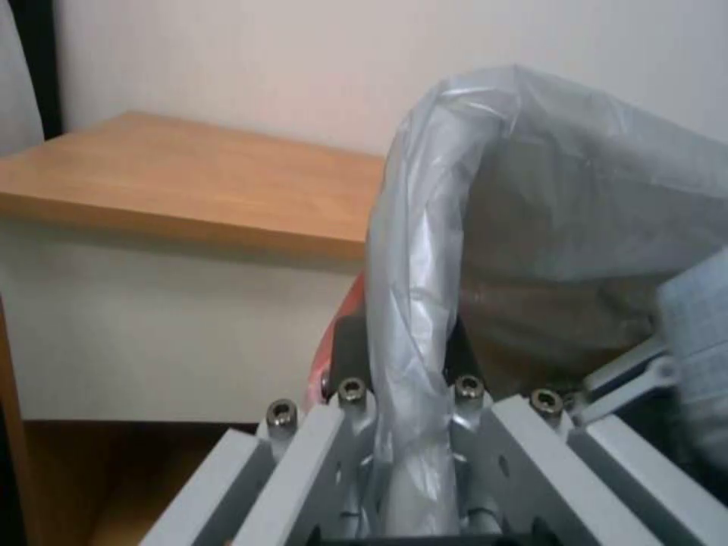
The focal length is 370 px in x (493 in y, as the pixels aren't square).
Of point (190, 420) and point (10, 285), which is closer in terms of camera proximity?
point (10, 285)

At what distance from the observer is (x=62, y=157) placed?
33.5 centimetres

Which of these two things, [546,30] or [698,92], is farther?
[698,92]

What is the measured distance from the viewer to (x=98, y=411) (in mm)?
338

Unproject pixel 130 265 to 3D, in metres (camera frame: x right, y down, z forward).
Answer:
(-0.193, -0.007, 0.301)

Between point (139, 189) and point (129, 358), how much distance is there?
113 millimetres

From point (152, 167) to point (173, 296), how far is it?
0.12m

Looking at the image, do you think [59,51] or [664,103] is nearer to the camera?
[59,51]

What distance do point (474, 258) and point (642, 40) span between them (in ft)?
2.44

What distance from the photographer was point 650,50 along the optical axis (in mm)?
678

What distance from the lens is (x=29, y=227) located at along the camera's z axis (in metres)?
0.28

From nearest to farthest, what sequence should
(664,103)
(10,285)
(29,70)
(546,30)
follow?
(10,285) < (29,70) < (546,30) < (664,103)

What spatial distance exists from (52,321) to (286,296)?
192 mm

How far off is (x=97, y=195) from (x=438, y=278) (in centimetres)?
29.3

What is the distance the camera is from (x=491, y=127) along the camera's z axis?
0.431 feet

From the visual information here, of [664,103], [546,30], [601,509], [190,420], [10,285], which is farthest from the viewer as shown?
[664,103]

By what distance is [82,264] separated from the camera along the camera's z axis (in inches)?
11.52

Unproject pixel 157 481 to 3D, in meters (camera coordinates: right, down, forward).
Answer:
(-0.308, 0.228, 0.545)

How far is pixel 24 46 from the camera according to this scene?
1.547 ft

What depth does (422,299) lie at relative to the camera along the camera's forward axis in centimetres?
11.1

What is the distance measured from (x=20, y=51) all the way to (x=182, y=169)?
0.917 feet

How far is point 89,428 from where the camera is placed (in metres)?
0.45

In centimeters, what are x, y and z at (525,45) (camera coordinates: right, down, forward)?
(27.7, -29.9, 63.2)
